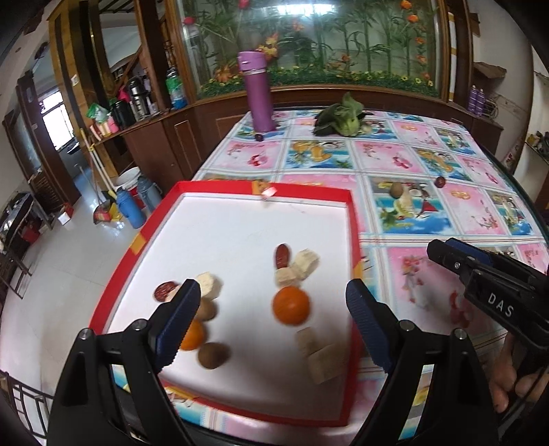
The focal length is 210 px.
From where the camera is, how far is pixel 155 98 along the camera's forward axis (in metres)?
1.156

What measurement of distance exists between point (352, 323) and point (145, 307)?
8.53 inches

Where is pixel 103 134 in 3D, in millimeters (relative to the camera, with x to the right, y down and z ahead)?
(-1429, -780, 1231)

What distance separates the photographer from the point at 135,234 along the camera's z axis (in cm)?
145.6

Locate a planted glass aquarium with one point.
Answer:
(326, 45)

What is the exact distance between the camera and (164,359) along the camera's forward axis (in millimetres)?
63

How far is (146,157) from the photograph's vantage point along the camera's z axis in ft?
4.440

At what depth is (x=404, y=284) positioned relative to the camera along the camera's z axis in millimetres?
188

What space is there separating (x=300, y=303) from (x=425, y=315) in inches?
5.37

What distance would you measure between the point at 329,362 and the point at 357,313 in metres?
0.067

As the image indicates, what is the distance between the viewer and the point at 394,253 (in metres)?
0.218

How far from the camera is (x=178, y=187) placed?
12.08 inches

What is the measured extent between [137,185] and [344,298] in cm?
164.5

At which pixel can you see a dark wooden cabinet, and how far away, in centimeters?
(165,137), 122.6 centimeters

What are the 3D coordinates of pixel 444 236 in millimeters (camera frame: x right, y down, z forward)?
(236, 14, 217)

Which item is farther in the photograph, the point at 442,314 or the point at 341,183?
the point at 341,183

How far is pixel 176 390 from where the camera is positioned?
0.115 m

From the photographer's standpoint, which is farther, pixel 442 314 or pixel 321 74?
pixel 321 74

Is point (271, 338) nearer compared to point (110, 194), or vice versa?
point (271, 338)
